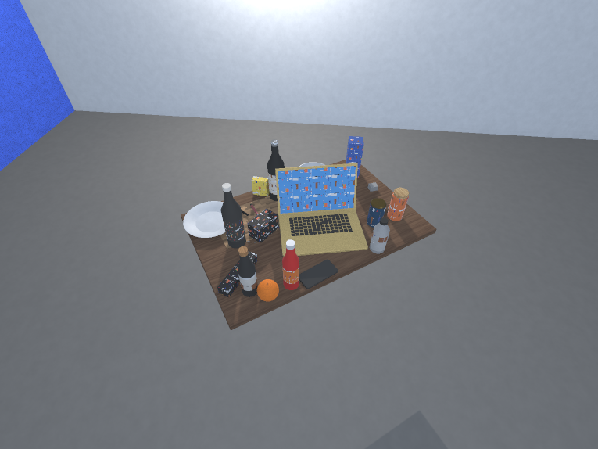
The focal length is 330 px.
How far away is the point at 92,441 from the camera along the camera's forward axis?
1.616 meters

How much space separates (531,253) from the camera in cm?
246.2

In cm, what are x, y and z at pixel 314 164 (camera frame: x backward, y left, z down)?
(-174.0, -8.1, -31.1)

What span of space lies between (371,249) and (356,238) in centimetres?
8.3

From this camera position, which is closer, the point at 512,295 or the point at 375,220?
the point at 375,220

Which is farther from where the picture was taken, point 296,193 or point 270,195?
point 270,195

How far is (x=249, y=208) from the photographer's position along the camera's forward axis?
1.558 metres

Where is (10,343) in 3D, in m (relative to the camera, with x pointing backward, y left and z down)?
(-1.962, 1.701, 0.698)

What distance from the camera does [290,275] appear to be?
1.181 metres

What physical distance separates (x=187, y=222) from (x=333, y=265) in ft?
2.177

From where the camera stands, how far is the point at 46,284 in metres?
2.252

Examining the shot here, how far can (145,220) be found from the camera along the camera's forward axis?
105.55 inches

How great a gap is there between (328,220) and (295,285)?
1.232 feet

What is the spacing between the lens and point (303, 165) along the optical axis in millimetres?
1728

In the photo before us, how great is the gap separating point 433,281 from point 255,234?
145.7 cm

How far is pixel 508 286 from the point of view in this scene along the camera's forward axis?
225.5 centimetres

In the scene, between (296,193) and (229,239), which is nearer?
(229,239)

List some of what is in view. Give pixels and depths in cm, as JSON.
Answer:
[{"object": "plate", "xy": [205, 220], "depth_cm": 149.6}, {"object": "box", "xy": [263, 225], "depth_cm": 137.0}, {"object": "bottle", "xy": [232, 219], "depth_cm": 126.8}]
